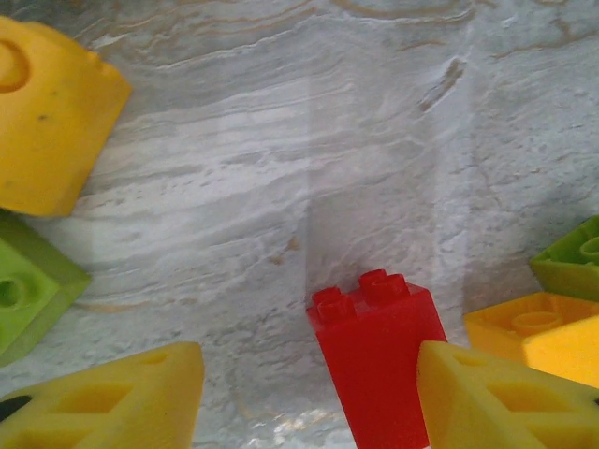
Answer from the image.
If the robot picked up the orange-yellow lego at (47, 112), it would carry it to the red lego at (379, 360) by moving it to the right in the frame.
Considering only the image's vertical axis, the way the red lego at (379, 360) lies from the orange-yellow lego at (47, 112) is down.
